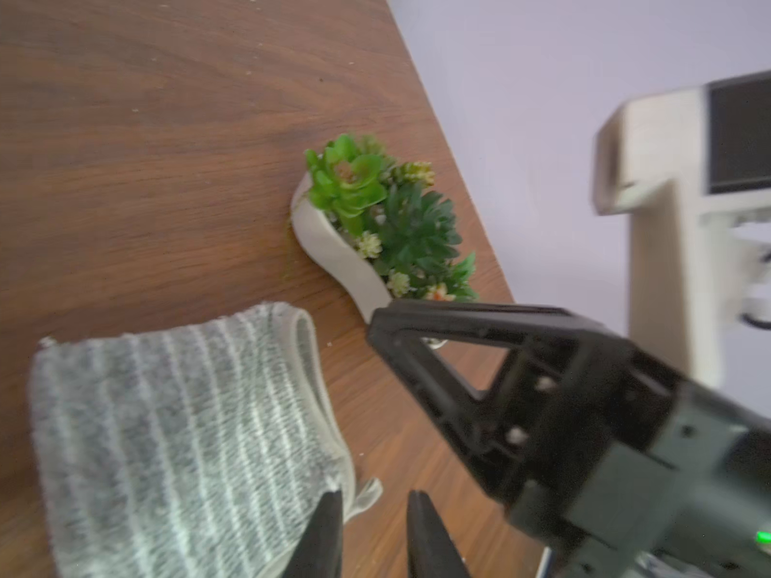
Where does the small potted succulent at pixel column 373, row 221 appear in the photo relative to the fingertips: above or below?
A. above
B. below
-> A
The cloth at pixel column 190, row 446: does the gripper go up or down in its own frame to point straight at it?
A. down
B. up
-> A
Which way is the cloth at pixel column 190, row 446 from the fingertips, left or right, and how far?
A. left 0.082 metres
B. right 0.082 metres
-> A
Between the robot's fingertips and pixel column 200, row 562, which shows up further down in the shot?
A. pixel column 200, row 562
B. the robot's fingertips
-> A
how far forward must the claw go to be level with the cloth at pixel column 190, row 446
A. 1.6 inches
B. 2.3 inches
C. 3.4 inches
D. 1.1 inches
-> A
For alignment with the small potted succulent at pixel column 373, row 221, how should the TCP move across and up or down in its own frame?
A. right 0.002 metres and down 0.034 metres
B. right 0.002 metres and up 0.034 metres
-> B
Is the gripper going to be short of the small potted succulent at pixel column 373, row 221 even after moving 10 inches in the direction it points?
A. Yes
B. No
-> B
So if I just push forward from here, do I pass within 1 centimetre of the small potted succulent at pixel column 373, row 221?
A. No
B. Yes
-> A
